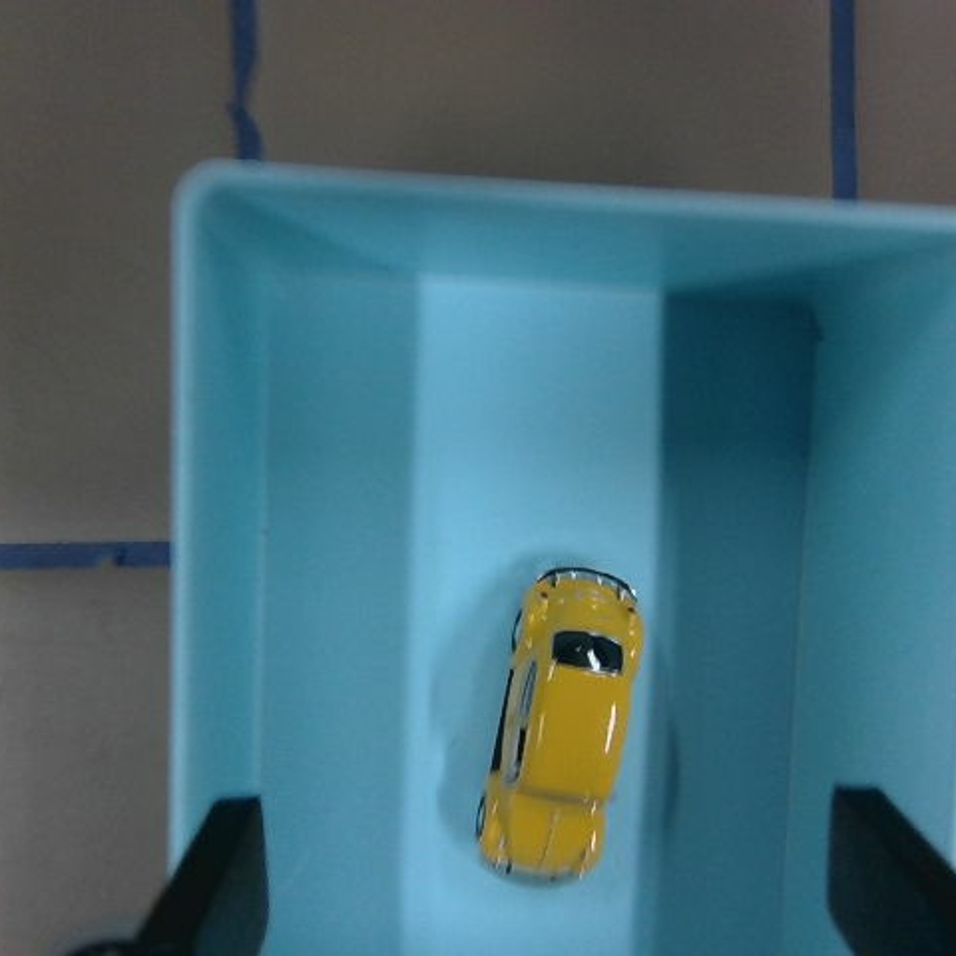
distance from fingertips to the yellow beetle car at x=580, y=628?
0.180 meters
